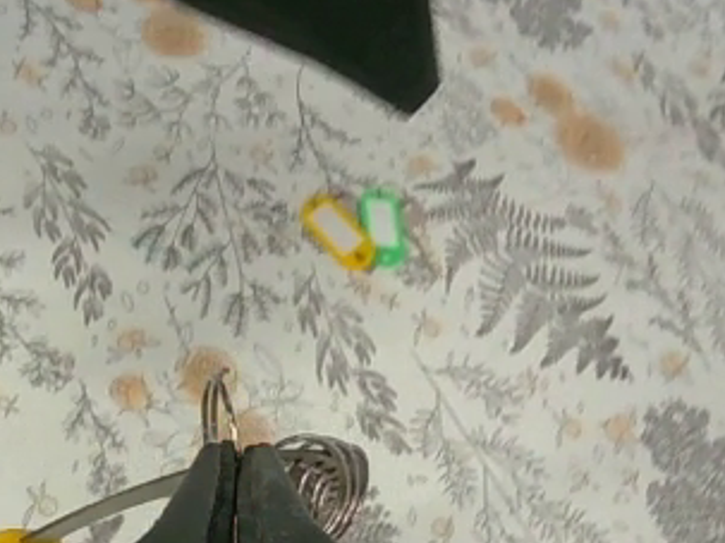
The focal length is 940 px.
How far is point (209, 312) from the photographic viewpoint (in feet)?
1.512

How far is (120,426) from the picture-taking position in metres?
0.414

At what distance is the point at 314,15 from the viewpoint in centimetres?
20.5

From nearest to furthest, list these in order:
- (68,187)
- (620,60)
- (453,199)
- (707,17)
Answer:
(68,187)
(453,199)
(620,60)
(707,17)

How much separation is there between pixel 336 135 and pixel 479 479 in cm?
21.3

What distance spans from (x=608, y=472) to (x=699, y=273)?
0.155m

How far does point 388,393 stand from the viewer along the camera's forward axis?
0.469 metres

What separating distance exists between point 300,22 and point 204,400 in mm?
254

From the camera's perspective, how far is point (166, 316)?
0.451 metres

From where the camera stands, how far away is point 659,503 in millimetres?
486

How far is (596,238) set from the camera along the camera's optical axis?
56.9 centimetres

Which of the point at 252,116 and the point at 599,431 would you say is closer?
the point at 599,431

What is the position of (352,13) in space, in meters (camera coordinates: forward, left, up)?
(0.206, 0.003, 0.055)

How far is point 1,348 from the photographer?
415mm

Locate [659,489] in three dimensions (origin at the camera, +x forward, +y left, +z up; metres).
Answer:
(0.490, -0.150, -0.111)

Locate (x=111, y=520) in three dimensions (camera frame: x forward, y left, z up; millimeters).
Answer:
(391, 109, -108)

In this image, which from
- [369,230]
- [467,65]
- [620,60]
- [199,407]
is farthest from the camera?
[620,60]

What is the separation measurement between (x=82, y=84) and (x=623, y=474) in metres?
0.353

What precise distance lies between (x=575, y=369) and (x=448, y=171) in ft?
0.445

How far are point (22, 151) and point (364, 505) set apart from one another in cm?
25.0

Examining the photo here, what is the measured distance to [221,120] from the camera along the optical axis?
20.76 inches

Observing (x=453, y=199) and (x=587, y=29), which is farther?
(x=587, y=29)

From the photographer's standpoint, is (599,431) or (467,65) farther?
(467,65)
